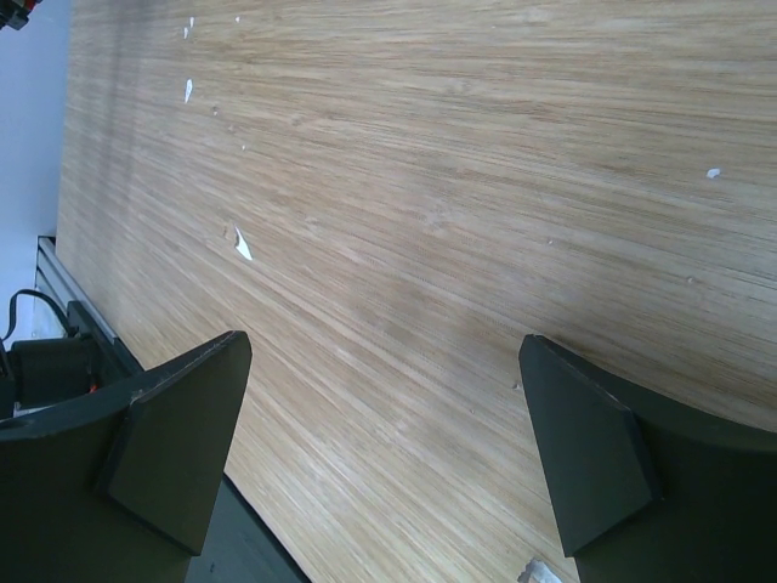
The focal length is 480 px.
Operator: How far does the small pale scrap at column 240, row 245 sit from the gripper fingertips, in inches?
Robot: Around 6.3 inches.
